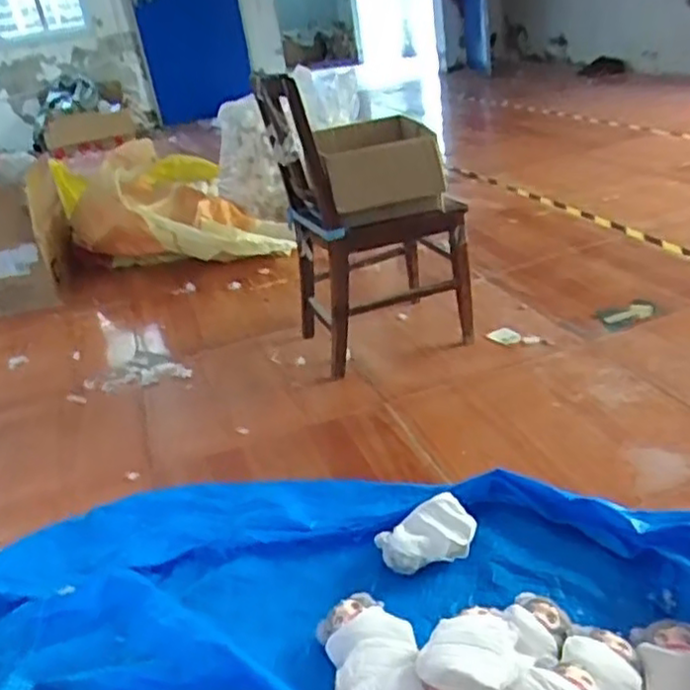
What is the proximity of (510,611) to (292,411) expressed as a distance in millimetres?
811

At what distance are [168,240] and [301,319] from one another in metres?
0.647

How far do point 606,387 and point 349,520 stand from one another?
726 millimetres

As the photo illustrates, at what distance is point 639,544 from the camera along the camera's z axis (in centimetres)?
116.9

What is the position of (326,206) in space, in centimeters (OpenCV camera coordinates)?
(-4.5, -34.2, 172.7)

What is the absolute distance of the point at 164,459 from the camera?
5.496 ft

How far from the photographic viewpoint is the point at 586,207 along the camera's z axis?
2738 mm

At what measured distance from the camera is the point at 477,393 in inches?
67.05

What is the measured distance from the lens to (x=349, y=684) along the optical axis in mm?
980

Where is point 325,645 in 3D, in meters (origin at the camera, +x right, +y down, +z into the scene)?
(-0.030, 0.472, 1.105)

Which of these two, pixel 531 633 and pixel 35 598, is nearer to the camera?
pixel 531 633

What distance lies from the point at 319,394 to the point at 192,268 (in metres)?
0.957

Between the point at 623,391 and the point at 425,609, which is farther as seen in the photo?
the point at 623,391

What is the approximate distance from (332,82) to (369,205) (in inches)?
28.89

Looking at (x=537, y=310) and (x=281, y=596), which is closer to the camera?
(x=281, y=596)

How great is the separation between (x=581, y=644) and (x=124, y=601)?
2.483 ft

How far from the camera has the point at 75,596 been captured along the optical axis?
126.8 centimetres

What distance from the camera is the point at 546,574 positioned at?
3.950 feet

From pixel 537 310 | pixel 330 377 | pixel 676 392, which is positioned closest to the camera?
pixel 676 392

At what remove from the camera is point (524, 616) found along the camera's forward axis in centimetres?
107.3

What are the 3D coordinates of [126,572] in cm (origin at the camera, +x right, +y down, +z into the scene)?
(-40.2, 41.9, 128.9)

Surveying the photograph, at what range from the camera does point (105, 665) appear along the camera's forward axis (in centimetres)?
113.1

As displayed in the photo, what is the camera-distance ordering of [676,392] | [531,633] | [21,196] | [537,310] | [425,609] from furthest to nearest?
[21,196] > [537,310] > [676,392] > [425,609] > [531,633]
